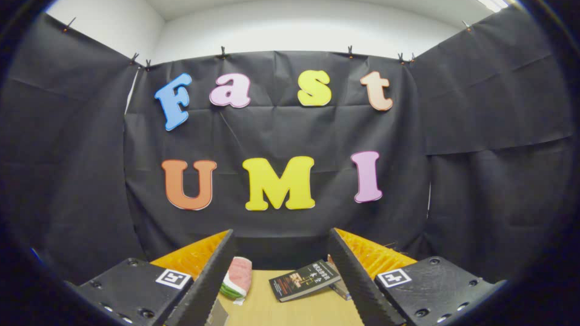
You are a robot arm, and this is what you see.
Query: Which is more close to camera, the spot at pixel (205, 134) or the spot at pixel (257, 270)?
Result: the spot at pixel (257, 270)
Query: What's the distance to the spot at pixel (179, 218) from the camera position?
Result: ~94 cm
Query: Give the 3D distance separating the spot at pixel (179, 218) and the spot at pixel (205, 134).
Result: ~58 cm
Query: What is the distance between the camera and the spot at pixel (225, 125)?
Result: ~102 cm
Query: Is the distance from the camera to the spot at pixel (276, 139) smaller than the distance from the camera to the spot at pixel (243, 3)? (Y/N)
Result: Y
